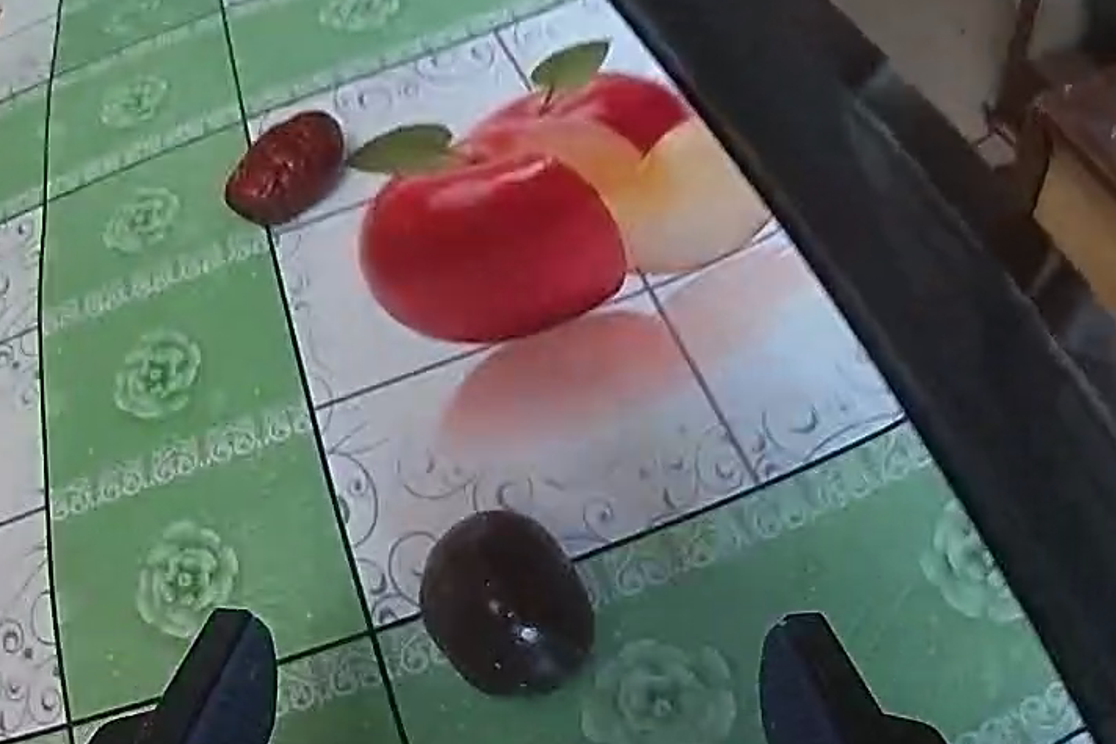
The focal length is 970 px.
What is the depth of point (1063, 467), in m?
0.143
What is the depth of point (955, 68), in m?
1.249
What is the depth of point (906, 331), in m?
0.164
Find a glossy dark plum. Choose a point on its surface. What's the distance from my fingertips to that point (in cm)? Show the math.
Where the fingertips would meet: at (514, 643), depth ≈ 12.9 cm
Glossy dark plum: at (508, 599), depth ≈ 13.0 cm
Forward = object depth - fingertip depth = 13.0 - 12.9 = 0.1 cm
Right of the fingertips ≈ -0.1 cm
Down from the fingertips ≈ -0.6 cm
Straight-line distance = √(forward² + right² + down²) = √(0.1² + (-0.1)² + (-0.6)²) = 0.6 cm
